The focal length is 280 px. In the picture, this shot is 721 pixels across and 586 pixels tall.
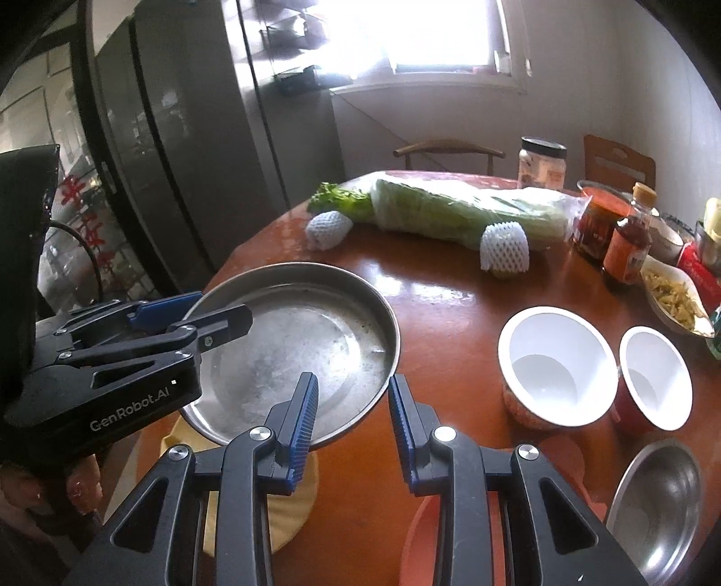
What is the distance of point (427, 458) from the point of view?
7.4cm

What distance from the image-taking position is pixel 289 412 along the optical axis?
0.093m

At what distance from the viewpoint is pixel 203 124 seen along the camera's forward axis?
2.167ft

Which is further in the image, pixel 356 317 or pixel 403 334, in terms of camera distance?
pixel 403 334

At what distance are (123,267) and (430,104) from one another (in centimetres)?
181.8

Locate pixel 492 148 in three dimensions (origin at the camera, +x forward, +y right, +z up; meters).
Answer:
(1.022, 0.634, 0.743)

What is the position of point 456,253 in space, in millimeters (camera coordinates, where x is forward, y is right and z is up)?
(358, 137, 76)

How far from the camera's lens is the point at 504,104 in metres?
0.856

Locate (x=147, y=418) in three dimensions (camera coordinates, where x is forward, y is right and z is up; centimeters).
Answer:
(7.1, -7.3, -3.8)

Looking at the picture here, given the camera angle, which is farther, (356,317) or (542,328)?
(542,328)

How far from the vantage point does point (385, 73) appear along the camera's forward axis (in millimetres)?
931

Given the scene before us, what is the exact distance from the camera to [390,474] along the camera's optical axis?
0.590 ft

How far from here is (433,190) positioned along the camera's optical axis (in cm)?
33.5

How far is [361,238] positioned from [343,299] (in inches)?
9.87

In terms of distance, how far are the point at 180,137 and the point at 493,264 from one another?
1.058 metres

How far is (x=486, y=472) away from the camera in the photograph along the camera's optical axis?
0.065 meters

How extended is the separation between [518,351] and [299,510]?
0.218m

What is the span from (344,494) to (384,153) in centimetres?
137.2

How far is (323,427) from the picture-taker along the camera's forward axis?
0.133 meters

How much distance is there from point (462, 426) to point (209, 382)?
187 millimetres

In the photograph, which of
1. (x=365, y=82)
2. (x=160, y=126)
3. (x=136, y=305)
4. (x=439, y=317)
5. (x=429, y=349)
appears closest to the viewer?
(x=136, y=305)

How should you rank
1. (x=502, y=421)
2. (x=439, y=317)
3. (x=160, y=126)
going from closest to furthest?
(x=502, y=421)
(x=439, y=317)
(x=160, y=126)

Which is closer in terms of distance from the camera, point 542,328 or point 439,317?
point 542,328
